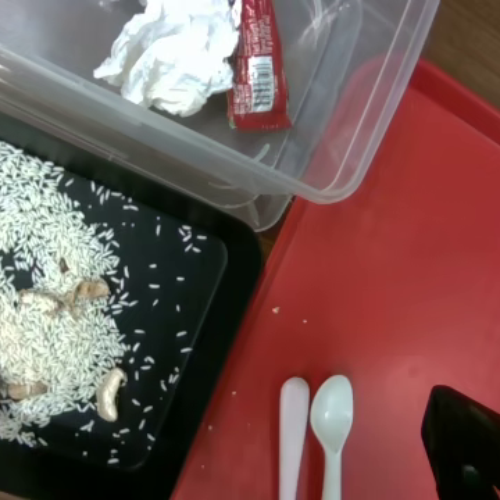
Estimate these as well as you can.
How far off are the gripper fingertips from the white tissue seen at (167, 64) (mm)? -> 219 mm
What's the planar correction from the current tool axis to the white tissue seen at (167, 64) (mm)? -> left 24 mm, up 55 mm
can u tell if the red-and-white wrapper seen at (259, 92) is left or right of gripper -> right
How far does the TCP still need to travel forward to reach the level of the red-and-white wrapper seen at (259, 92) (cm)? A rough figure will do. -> 22 cm
